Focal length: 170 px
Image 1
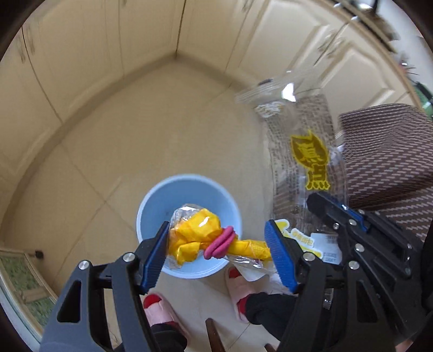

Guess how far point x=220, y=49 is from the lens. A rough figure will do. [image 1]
740 millimetres.

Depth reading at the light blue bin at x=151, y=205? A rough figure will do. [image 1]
389 millimetres.

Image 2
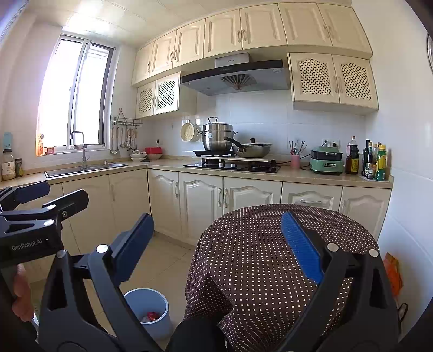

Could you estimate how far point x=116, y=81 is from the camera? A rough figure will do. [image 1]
675 millimetres.

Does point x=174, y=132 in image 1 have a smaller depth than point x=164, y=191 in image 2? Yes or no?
Yes.

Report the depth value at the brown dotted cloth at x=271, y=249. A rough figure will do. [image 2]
384 millimetres.

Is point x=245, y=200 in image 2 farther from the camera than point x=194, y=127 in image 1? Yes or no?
Yes.

